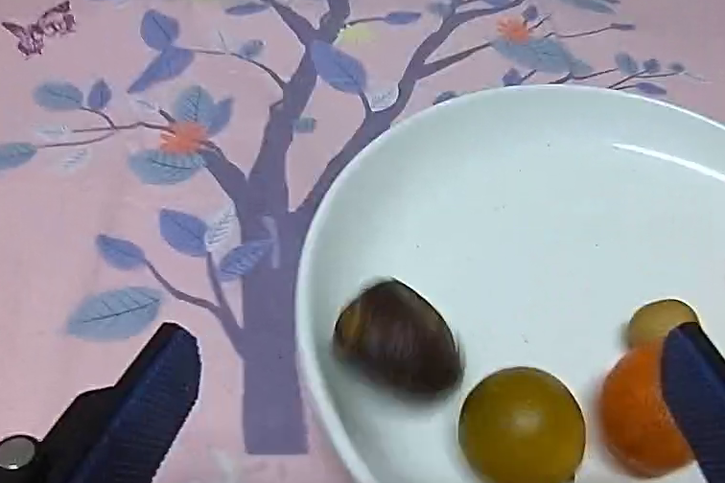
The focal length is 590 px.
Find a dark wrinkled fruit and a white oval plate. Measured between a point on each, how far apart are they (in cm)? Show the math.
Dark wrinkled fruit: pixel (390, 333), depth ≈ 17.3 cm
White oval plate: pixel (534, 211), depth ≈ 26.4 cm
Offset in the image plane ≈ 6.7 cm
Depth offset = 26.4 - 17.3 = 9.1 cm
Straight-line distance = √(offset in the image plane² + depth offset²) = √(6.7² + 9.1²) = 11.3 cm
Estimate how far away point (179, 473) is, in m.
0.167
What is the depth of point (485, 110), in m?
0.284
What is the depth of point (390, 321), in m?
0.175
